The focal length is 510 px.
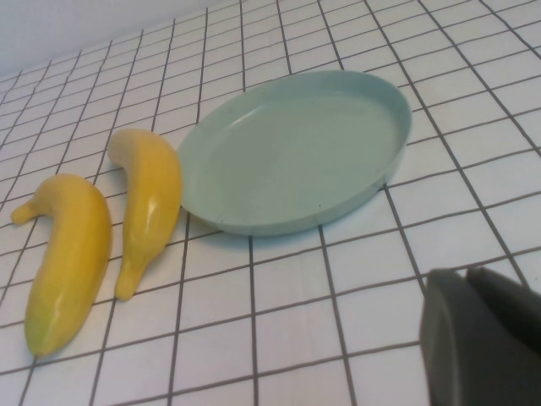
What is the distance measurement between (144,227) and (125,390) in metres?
0.104

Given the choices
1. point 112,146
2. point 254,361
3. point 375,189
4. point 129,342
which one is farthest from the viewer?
point 112,146

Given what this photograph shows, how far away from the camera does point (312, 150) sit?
0.416 metres

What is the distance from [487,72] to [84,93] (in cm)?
48.5

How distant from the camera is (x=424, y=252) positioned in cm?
30.8

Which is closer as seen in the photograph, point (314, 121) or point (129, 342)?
point (129, 342)

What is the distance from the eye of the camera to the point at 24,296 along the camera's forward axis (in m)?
0.390

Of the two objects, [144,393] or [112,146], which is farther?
[112,146]

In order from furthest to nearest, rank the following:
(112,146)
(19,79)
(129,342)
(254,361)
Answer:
1. (19,79)
2. (112,146)
3. (129,342)
4. (254,361)

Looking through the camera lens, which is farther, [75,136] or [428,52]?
[75,136]

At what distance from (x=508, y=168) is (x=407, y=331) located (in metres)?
0.141

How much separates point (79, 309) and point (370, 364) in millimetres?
192

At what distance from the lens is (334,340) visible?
28.0 centimetres

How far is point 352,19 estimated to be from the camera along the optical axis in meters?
0.595

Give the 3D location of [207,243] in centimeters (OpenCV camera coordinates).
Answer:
(-4.5, 2.1, 37.2)

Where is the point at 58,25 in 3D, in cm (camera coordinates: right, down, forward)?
(-31.8, -28.5, 78.3)

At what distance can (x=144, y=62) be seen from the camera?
69.2 cm

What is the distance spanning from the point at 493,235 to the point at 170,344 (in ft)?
0.664

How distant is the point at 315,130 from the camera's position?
0.436 m

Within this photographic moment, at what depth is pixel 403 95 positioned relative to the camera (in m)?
0.413

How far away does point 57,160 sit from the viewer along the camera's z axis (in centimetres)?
54.6

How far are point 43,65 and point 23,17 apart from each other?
0.074 meters

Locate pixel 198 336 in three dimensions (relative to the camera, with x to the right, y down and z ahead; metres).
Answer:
(-0.043, 0.074, 0.311)
